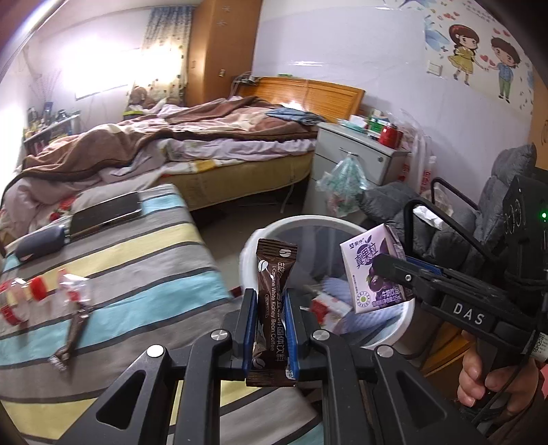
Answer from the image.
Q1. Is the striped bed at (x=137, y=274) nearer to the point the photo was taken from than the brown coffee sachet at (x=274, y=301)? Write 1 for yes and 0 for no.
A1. 0

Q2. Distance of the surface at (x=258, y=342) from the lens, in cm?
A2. 10.2 cm

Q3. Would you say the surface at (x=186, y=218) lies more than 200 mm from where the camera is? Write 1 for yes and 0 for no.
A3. 1

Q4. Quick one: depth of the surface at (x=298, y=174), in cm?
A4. 102.2 cm

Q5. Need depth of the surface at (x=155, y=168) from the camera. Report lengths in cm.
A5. 68.6 cm

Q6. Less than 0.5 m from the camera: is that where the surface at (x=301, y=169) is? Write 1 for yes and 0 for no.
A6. 0

